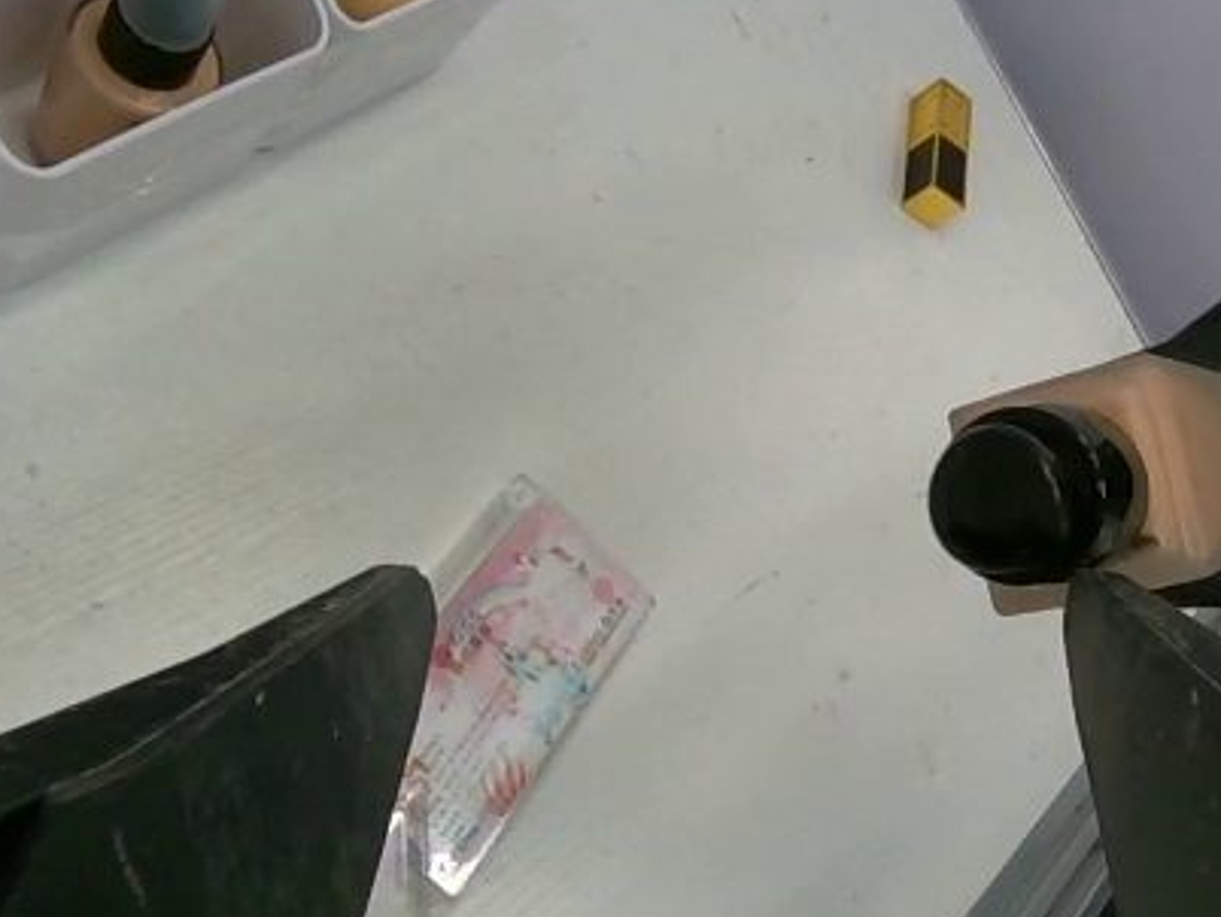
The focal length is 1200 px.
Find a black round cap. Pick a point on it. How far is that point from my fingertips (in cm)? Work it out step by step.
Where the fingertips would meet: at (742, 595), depth ~ 14.9 cm
Black round cap: at (1034, 493), depth ~ 14.4 cm
Forward = object depth - fingertip depth = 14.4 - 14.9 = -0.5 cm
Right of the fingertips ~ 3.5 cm
Down from the fingertips ~ -1.3 cm
Distance = sqrt(forward**2 + right**2 + down**2) = sqrt((-0.5)**2 + 3.5**2 + (-1.3)**2) = 3.8 cm
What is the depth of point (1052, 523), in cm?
14.4
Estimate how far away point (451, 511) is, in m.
0.376
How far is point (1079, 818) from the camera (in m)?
0.531
